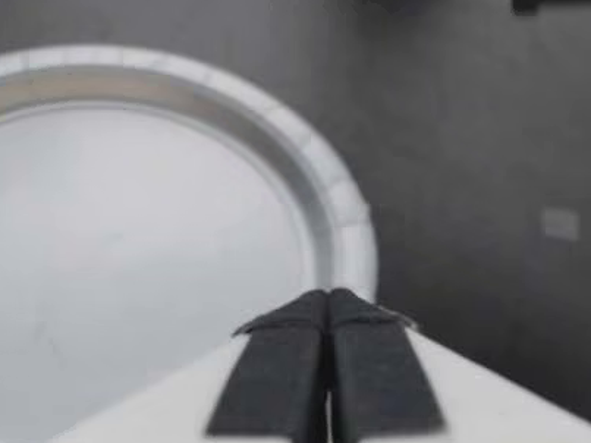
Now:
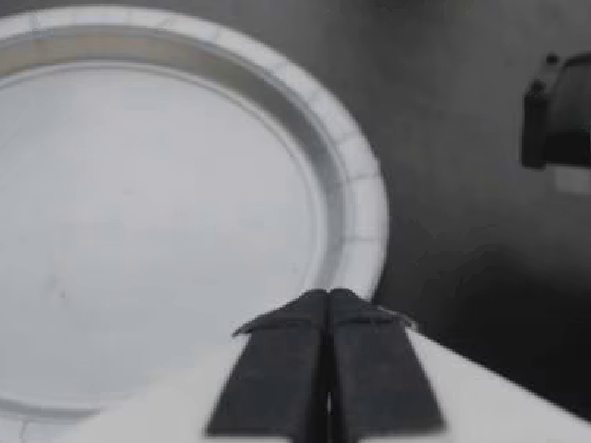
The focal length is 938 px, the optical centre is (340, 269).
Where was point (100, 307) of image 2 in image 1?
[89, 354]
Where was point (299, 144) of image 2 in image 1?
[289, 188]
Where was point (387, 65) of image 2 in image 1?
[378, 107]
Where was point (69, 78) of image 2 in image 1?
[60, 118]
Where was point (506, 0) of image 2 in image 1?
[496, 41]
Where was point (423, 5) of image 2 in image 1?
[413, 45]
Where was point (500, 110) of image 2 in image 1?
[489, 154]
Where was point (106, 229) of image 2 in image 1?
[95, 274]
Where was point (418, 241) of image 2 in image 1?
[406, 288]
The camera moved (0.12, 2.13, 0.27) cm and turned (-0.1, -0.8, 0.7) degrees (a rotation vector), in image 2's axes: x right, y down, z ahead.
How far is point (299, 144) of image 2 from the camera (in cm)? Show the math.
Match in image 1: (289, 188)
Lens distortion: small
Without the rotation = (289, 188) rotated by (0.1, 0.8, -0.7) degrees = (301, 187)
Parallax in y = 187 - 144 = 43 px
Pixels from centre = 187 - 269 = -82 px
Depth = (focal length · move down - pixels from centre · move ahead) / parallax = (938 · 2.13 - (-82) · 0.27) / 43 = (1997.94 - (-22.14)) / 43 = 2020.08 / 43 = 47.0 cm
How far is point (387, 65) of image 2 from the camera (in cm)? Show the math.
Match in image 1: (378, 107)
Lens distortion: small
Without the rotation = (378, 107) rotated by (0.1, 0.8, -0.7) degrees = (389, 105)
Parallax in y = 105 - 65 = 40 px
Pixels from centre = 105 - 269 = -164 px
Depth = (focal length · move down - pixels from centre · move ahead) / parallax = (938 · 2.13 - (-164) · 0.27) / 40 = (1997.94 - (-44.28)) / 40 = 2042.22 / 40 = 51.1 cm
